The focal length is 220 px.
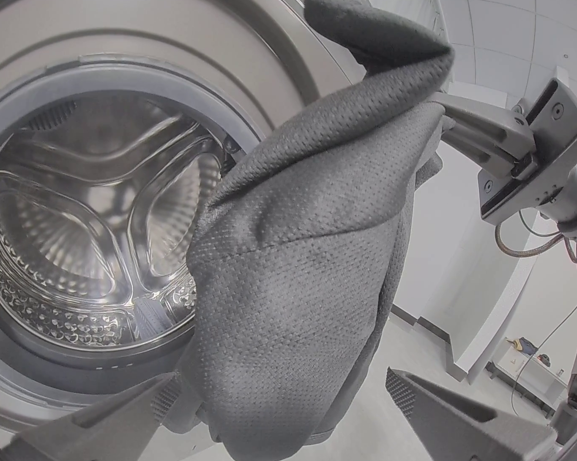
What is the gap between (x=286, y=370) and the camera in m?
0.062

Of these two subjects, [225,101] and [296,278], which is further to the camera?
[225,101]

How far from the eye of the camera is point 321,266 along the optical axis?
6.4cm

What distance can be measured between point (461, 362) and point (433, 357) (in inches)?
10.27

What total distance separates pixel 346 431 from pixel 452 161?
8.318 ft

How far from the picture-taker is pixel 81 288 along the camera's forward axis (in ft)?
1.091

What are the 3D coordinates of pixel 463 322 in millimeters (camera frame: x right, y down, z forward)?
(1754, 850, 1707)

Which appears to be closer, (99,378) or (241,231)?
(241,231)

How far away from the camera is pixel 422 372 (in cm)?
114.1

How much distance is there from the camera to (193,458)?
301 mm

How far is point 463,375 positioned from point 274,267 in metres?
2.052

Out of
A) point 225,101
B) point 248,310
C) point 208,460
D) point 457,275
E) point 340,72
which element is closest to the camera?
point 248,310

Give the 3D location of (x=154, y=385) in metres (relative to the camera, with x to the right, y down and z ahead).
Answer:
(-0.055, 0.062, 0.066)

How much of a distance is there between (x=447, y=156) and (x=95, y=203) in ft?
9.026

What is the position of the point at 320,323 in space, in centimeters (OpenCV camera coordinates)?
(1.0, 2.9, 6.4)

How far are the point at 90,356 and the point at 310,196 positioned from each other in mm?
323

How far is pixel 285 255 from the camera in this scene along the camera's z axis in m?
0.063

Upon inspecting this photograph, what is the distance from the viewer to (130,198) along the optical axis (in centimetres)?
35.4

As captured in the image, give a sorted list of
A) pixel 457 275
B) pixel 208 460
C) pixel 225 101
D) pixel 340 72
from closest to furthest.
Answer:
1. pixel 225 101
2. pixel 340 72
3. pixel 208 460
4. pixel 457 275

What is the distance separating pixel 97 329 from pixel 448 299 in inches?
109.77

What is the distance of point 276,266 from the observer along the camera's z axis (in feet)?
0.206

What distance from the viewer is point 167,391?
7.2 centimetres

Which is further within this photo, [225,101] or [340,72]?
[340,72]
